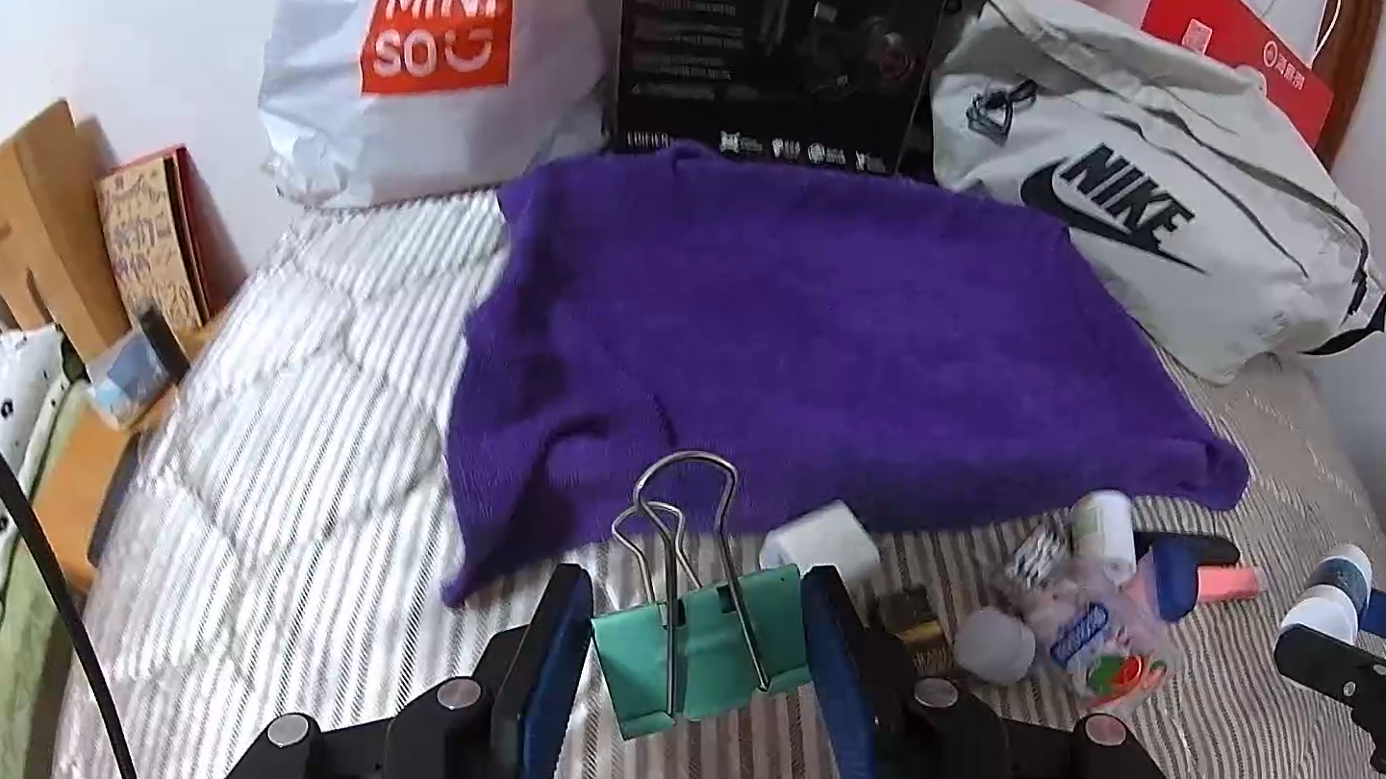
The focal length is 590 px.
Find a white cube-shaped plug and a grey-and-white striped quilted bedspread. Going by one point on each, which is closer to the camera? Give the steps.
White cube-shaped plug: at (819, 543), depth ≈ 18.2 cm
Grey-and-white striped quilted bedspread: at (300, 438), depth ≈ 21.8 cm
Comparison: 18.2 < 21.8
Closer: white cube-shaped plug
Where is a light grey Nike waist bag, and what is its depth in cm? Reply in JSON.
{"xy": [1156, 186], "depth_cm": 27.2}
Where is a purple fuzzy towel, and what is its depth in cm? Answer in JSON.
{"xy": [800, 331], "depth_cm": 27.6}
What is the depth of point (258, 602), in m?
0.170
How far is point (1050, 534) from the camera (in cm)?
18.6
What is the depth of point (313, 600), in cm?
17.4
